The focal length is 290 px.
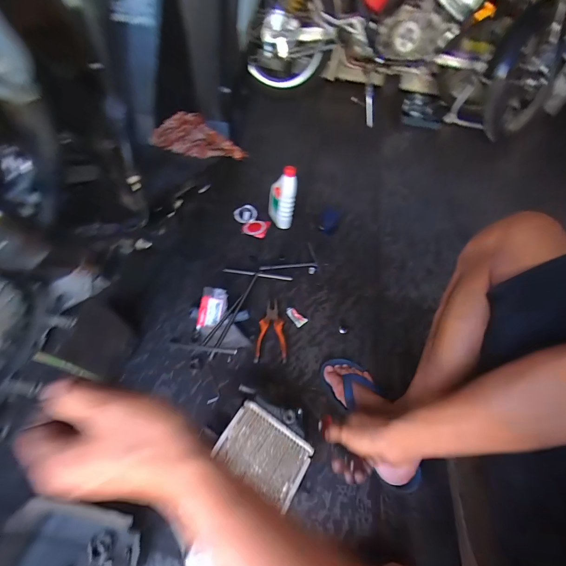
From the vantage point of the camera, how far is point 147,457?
0.659 feet

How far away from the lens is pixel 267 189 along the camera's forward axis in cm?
114.4

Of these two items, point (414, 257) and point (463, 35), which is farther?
point (463, 35)

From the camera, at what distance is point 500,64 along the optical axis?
1264 millimetres

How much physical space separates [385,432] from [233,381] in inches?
12.88

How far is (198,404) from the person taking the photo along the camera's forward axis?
58.5 centimetres

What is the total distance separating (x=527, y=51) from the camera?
1.25 meters

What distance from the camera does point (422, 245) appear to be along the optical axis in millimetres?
939

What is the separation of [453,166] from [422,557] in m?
1.44

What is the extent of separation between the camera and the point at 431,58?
136.1 cm

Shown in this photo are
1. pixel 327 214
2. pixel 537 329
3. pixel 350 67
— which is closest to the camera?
pixel 537 329

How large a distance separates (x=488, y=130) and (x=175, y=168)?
5.352 ft

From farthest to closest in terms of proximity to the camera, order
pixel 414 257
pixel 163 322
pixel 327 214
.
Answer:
pixel 327 214 > pixel 414 257 > pixel 163 322

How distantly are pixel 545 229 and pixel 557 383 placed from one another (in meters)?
0.22

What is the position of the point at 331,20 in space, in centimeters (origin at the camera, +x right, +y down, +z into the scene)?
(20.6, -111.5, 124.7)

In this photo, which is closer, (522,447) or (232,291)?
(522,447)

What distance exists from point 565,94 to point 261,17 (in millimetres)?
1755

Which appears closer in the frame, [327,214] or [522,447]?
[522,447]

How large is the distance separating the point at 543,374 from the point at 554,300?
0.13 meters

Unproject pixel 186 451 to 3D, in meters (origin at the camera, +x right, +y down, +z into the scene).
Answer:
(-0.068, 0.120, 0.208)

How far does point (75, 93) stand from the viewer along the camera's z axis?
30.5cm

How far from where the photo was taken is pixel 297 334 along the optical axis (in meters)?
0.71

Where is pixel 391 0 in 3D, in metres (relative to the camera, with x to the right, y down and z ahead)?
(0.424, -1.099, 1.144)
